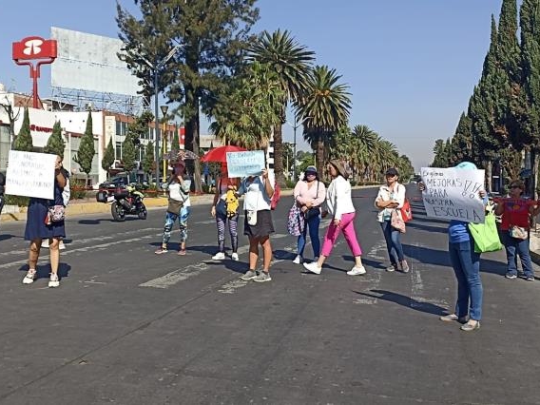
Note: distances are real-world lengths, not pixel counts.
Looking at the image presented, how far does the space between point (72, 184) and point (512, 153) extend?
78.7 feet

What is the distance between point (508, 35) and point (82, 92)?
60.0 m

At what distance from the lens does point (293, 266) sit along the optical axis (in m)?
10.7

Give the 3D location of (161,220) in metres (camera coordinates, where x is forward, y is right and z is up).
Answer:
(22.05, -4.00, -0.65)

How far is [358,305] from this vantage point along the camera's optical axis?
7.50m

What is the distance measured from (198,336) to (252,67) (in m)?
46.8

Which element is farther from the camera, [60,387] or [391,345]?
[391,345]

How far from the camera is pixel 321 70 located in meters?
68.0

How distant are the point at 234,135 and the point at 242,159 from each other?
124 feet

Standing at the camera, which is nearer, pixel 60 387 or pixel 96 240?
pixel 60 387

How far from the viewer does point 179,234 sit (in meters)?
16.3

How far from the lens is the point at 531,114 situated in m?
22.4

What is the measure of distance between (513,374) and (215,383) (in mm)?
2480

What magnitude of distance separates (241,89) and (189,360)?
43.3 meters

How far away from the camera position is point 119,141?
78.6 m

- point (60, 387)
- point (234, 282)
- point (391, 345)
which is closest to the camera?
point (60, 387)

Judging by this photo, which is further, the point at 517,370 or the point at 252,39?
the point at 252,39

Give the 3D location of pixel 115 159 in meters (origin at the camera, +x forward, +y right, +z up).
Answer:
(75.22, -19.37, 5.42)

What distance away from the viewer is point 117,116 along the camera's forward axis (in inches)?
3067

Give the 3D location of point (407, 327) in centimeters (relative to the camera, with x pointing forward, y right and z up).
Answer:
(644, 148, -135)

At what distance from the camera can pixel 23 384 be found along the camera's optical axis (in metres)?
4.50

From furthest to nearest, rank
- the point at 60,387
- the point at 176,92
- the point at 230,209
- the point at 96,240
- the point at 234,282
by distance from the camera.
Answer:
the point at 176,92, the point at 96,240, the point at 230,209, the point at 234,282, the point at 60,387

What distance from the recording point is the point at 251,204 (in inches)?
351
